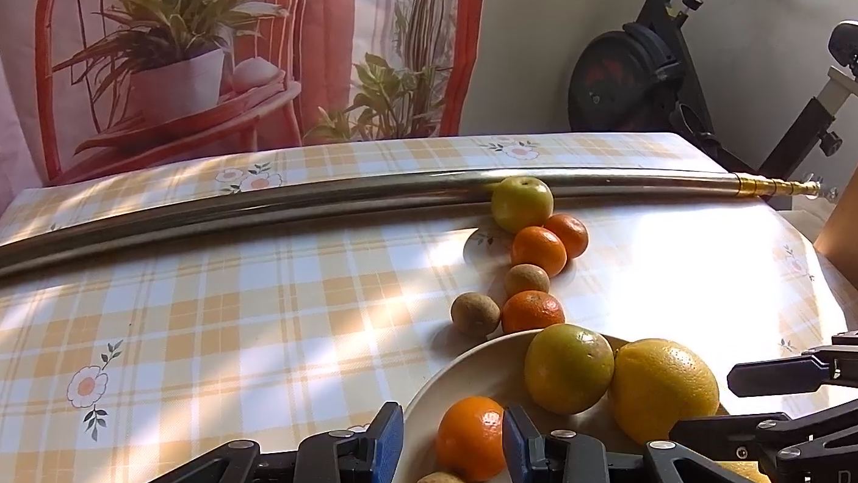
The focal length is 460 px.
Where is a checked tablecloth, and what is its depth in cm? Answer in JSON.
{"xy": [184, 333], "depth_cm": 24.7}
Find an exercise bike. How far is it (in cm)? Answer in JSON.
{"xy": [672, 76], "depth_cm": 97.7}
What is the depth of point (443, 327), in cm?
27.8
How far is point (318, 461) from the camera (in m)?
0.088
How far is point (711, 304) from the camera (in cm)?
32.6
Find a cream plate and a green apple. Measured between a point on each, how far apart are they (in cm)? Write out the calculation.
Cream plate: pixel (422, 400), depth ≈ 20.7 cm
Green apple: pixel (521, 204), depth ≈ 33.1 cm
Difference across the image ≈ 13.5 cm
Depth difference = 33.1 − 20.7 = 12.4 cm
Total distance = √(difference across the image² + depth difference²) = √(13.5² + 12.4²) = 18.3 cm
